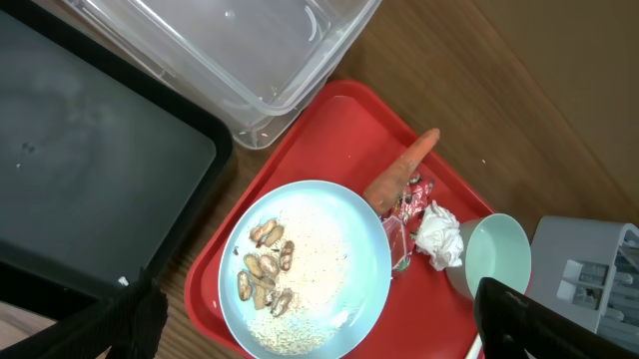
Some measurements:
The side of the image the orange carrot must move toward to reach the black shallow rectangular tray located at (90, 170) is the left.
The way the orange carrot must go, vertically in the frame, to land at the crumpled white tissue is down.
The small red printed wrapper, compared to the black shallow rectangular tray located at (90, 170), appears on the right side in the image.
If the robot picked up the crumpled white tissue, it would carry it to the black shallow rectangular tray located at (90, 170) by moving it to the left in the frame.
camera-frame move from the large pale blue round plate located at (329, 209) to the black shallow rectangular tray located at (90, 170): 20cm left, 4cm up and 8cm back
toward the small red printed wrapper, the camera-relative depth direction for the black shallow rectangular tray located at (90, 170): farther
